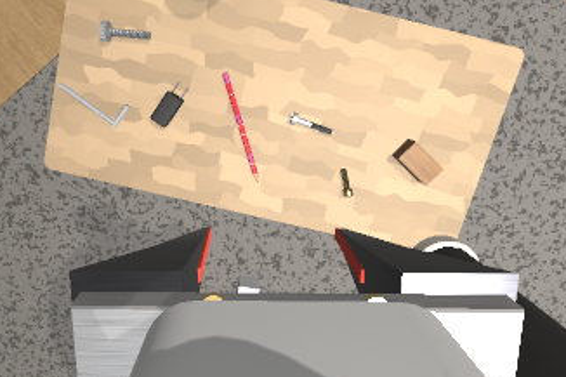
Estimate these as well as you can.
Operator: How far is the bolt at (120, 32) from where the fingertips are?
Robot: About 34.9 cm.
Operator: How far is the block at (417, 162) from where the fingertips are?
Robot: About 35.3 cm.
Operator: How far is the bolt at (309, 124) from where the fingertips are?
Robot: About 30.4 cm.
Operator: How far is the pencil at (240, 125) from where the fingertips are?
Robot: About 30.1 cm.
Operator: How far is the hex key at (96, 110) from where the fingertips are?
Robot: About 35.9 cm.
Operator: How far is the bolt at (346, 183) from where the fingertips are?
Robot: About 32.9 cm.
